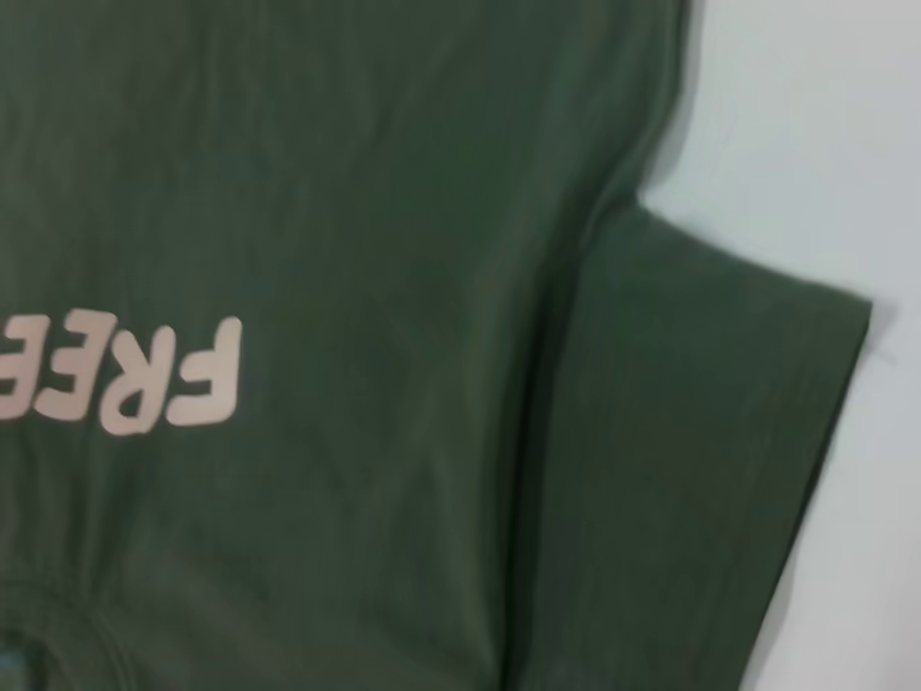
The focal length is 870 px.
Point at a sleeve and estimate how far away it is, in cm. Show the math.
Pixel: (704, 431)
Opposite edges: (540, 436), (801, 523)
Size in pixels = √((801 - 540)² + (523 - 436)²) = 275 px
Actual size ≈ 9.0 cm
Depth = focal length · actual size / size in pixels = 870 · 9.0 / 275 = 28.5 cm
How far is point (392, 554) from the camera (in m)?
0.316
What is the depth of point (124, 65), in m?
0.489
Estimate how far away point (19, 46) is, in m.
0.538
